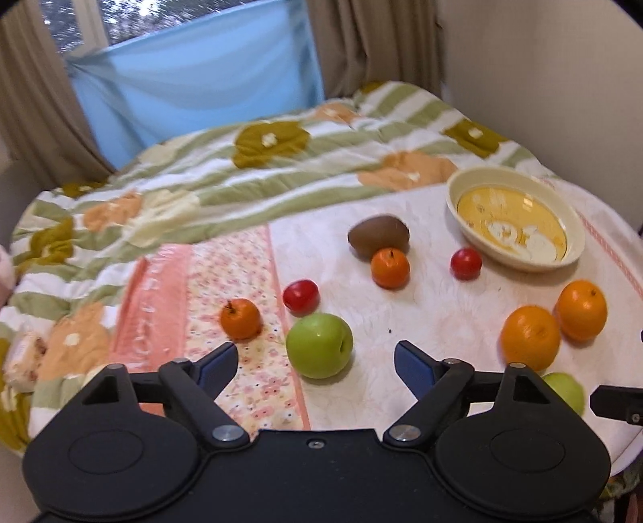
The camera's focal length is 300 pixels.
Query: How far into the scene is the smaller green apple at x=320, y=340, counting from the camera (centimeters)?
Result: Around 22.2 cm.
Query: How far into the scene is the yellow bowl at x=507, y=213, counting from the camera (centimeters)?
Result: Around 33.8 cm.
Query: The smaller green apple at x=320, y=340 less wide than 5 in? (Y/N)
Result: Y.
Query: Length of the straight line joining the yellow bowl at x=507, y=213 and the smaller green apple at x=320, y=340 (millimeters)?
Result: 310 mm or so.
